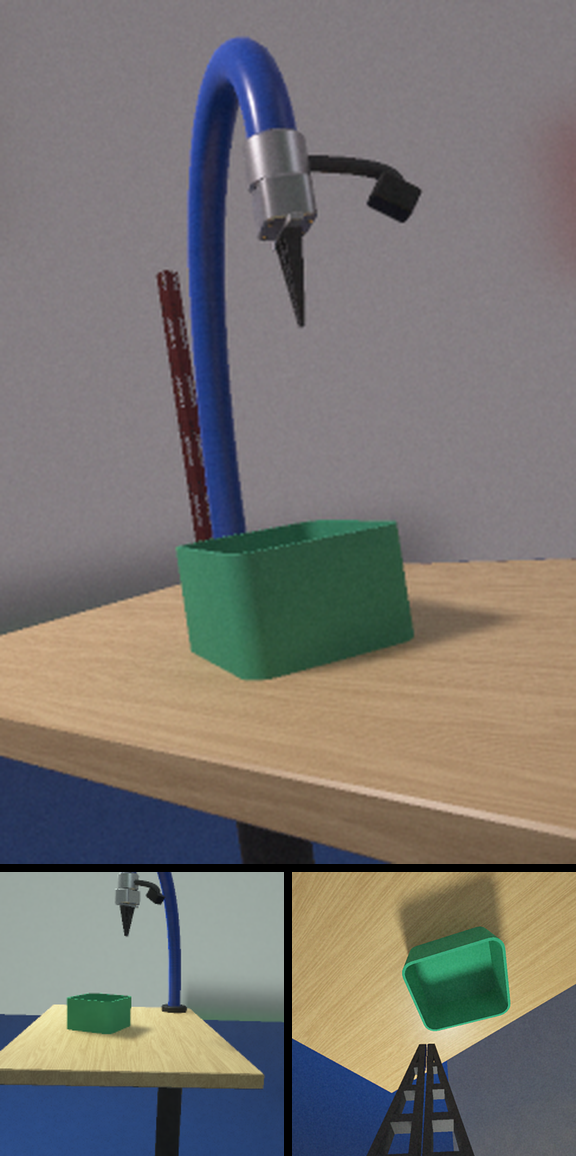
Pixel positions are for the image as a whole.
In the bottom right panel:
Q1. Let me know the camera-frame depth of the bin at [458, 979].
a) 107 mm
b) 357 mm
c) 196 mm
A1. b

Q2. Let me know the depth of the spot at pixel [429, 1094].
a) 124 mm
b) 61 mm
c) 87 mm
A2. c

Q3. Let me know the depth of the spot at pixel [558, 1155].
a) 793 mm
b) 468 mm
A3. b

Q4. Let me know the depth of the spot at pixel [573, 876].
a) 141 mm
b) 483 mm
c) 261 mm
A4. c

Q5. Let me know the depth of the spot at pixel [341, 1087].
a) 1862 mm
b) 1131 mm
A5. a

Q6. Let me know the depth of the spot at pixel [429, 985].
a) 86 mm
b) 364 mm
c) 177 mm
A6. b

